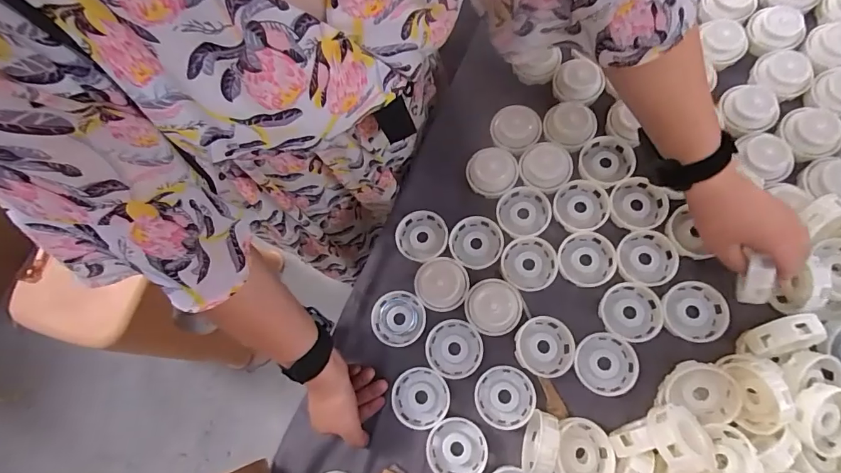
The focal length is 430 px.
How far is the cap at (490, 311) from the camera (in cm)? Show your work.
Endpoints: (464, 307), (523, 307)
Real span: about 6.6 cm
Span in pixels = 523 - 464 = 59 px
Distance from the camera = focal length * real span / span in pixels = 430 * 6.6 / 59 = 48.1 cm
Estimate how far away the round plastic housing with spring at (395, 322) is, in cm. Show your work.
Endpoints: (398, 290), (398, 347)
Real span: about 6.7 cm
Span in pixels = 347 - 290 = 57 px
Distance from the camera = focal length * real span / span in pixels = 430 * 6.7 / 57 = 50.5 cm
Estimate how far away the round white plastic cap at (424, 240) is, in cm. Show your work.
Endpoints: (394, 235), (448, 235)
Real span: about 6.6 cm
Span in pixels = 448 - 394 = 54 px
Distance from the camera = focal length * real span / span in pixels = 430 * 6.6 / 54 = 52.6 cm
